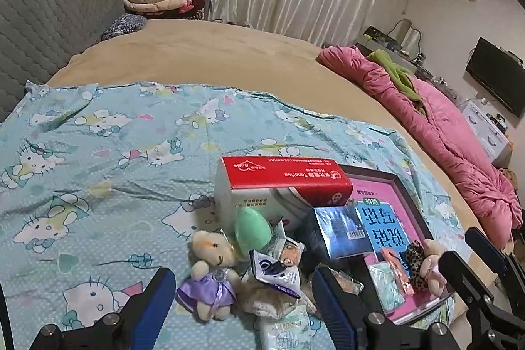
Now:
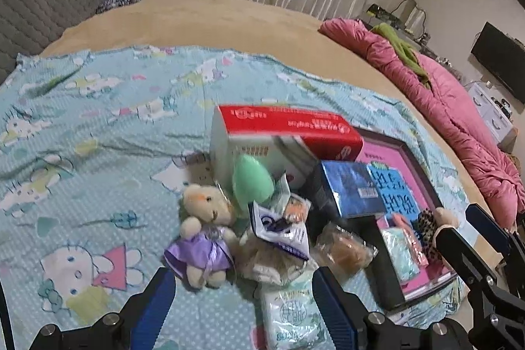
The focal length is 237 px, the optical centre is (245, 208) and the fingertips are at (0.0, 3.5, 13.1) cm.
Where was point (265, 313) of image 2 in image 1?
[263, 341]
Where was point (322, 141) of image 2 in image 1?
[315, 190]
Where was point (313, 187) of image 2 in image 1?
[307, 230]
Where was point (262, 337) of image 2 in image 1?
out of view
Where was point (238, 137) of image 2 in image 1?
[240, 191]
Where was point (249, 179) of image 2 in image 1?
[250, 230]
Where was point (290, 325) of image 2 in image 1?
out of view
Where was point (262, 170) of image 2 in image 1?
[261, 221]
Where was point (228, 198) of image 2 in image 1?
[231, 244]
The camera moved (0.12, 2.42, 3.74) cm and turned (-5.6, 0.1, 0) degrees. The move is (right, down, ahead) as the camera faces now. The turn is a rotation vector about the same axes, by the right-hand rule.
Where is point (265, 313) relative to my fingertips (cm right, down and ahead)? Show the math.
Match in image 1: (263, 341)
Lens distortion: too large to triangulate
Depth by eye ≈ 19.6 cm
Right of the camera ≈ 1.7 cm
Down from the camera ≈ 9.3 cm
From the fingertips = (right, down, depth) - fingertips = (1.7, 9.3, 19.6) - (0.0, 3.5, 13.1) = (1.7, 5.8, 6.5) cm
Would closing now pinch that exact spot? no
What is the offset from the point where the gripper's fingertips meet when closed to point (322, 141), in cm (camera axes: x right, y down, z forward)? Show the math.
Match in image 1: (315, 190)
Lens distortion: too large to triangulate
Depth by eye ≈ 25.0 cm
Right of the camera ≈ 8.7 cm
Down from the camera ≈ -7.6 cm
From the fingertips = (right, down, depth) - fingertips = (8.7, -7.6, 25.0) - (0.0, 3.5, 13.1) = (8.7, -11.1, 11.9) cm
Would closing now pinch that exact spot? no
